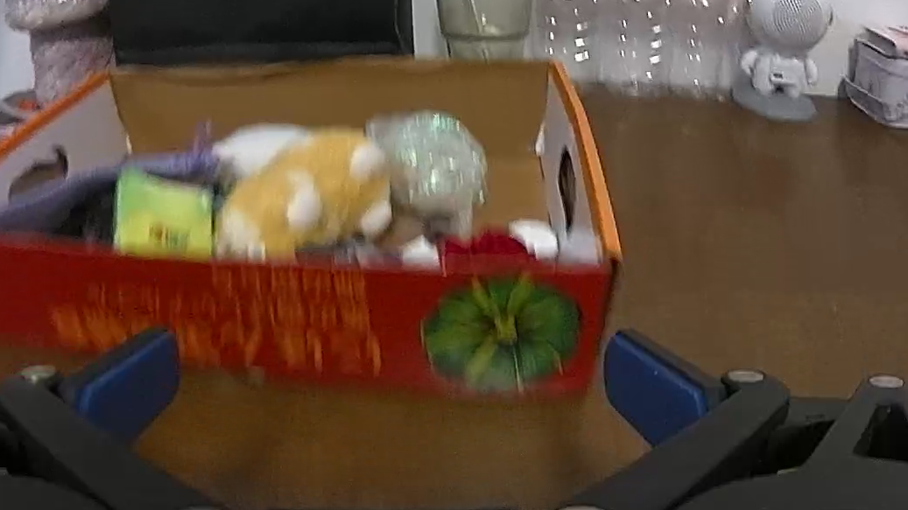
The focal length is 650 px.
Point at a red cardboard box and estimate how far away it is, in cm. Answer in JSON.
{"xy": [296, 321], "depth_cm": 24.1}
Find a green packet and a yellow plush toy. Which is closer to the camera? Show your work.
Green packet: pixel (160, 219), depth ≈ 28.2 cm
Yellow plush toy: pixel (326, 186), depth ≈ 32.0 cm
Compare the depths: 28.2 < 32.0
Closer to the camera: green packet
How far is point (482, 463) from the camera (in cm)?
22.3
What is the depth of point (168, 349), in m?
0.12
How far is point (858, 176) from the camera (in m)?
0.40
